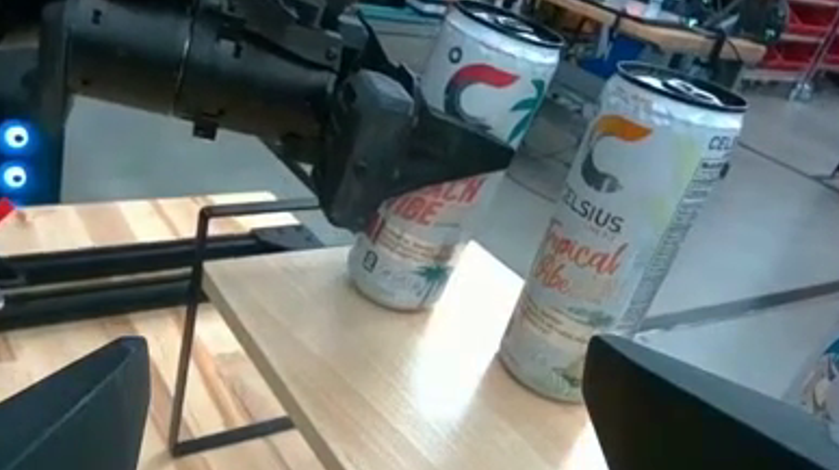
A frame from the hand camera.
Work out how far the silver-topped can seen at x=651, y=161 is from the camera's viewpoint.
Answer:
The camera is 283 millimetres from the silver-topped can seen at x=651, y=161.
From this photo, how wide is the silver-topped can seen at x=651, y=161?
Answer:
Close to 54 millimetres.
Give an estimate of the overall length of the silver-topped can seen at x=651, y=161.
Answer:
Looks like 156 millimetres.
